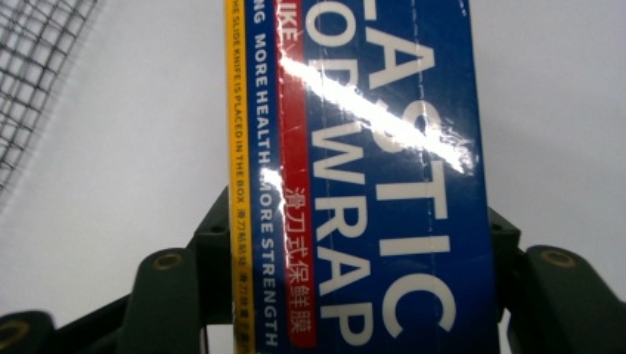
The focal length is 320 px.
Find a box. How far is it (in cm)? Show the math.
Position in the image: (363, 261)
Opposite edges: (231, 179), (483, 173)
Size in pixels = sqrt((483 - 231)**2 + (179 - 173)**2) = 252 px
Physical size ~ 5.1 cm
Depth = focal length * physical size / size in pixels = 320 * 5.1 / 252 = 6.5 cm
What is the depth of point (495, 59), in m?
0.185
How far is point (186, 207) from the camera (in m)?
0.191
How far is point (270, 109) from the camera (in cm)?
6.4
